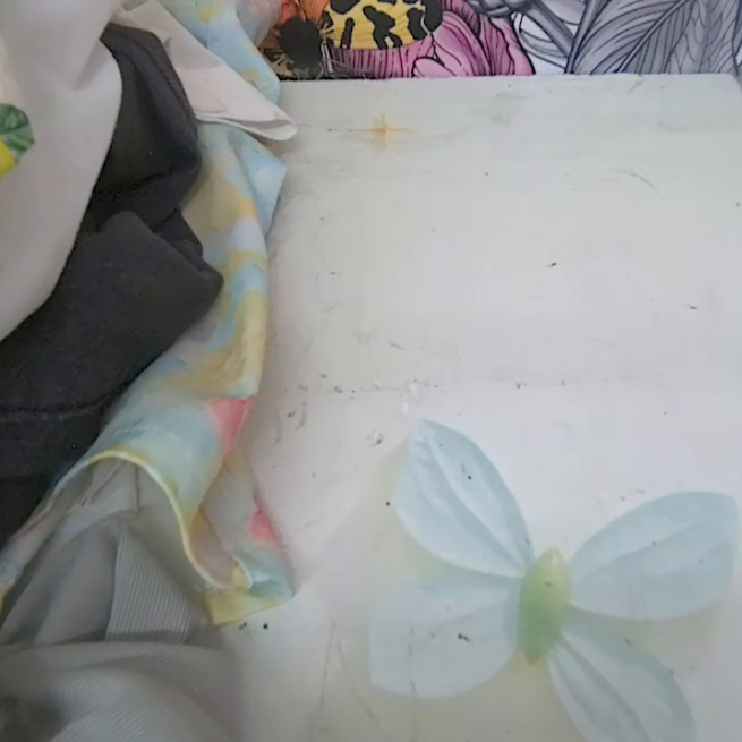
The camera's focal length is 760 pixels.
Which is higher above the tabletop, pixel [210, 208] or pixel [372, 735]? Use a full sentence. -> The one that's higher is pixel [210, 208].
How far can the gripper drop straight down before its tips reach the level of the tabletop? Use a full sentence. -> The fingertips are 9.9cm off the tabletop.
